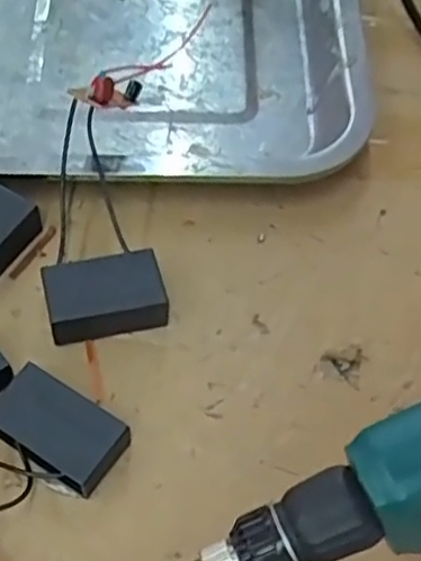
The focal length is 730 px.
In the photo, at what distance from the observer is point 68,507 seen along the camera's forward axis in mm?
256

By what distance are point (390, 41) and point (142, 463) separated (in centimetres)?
26.6

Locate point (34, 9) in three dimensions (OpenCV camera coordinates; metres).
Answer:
(-0.094, -0.140, 0.407)

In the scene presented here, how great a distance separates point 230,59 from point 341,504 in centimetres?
27.1

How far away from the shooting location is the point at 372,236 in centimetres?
34.1

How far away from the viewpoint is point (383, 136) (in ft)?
1.23

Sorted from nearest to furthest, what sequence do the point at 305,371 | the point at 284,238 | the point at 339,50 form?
the point at 305,371, the point at 284,238, the point at 339,50

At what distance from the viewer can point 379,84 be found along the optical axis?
0.39m

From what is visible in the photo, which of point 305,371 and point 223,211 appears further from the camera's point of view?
point 223,211

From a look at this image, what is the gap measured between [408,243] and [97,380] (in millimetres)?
151

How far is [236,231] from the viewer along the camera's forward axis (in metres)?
0.34

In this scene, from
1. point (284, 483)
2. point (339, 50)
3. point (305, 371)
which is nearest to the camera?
point (284, 483)

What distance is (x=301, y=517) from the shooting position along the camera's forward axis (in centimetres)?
18.2

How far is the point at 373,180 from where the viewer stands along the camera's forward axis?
0.36 meters

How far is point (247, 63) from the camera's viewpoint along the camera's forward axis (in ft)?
1.29

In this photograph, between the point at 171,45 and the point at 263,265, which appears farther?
the point at 171,45

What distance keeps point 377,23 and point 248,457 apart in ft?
0.84

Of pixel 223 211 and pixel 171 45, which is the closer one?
pixel 223 211

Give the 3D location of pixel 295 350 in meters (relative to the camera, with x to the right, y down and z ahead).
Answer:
(0.035, 0.030, 0.303)

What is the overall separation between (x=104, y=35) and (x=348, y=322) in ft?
0.65

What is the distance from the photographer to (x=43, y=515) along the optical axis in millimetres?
252

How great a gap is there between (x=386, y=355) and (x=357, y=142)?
0.331 ft

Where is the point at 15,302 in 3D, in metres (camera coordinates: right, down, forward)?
(-0.083, 0.010, 0.305)
